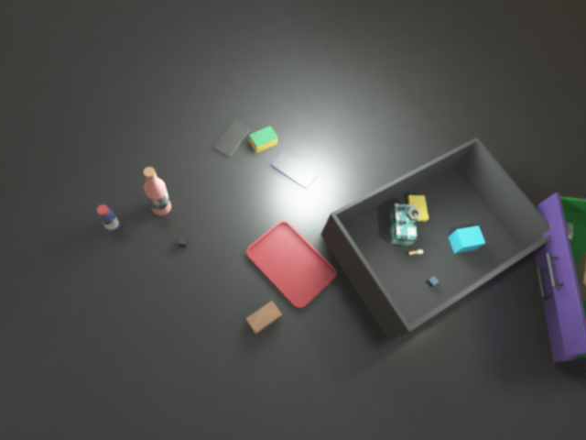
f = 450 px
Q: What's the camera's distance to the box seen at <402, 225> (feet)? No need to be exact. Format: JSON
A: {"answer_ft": 5}
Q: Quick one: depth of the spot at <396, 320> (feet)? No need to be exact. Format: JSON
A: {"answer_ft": 4}
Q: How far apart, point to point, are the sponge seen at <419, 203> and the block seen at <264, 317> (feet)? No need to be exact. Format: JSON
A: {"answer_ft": 2}
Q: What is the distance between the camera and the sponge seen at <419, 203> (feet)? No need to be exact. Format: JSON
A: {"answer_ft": 5}
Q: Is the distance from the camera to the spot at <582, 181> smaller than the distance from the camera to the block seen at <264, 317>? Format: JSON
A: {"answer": false}
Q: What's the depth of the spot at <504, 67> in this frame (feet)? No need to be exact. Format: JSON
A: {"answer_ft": 6}
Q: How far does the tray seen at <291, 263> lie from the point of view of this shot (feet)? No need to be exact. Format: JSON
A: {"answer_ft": 5}
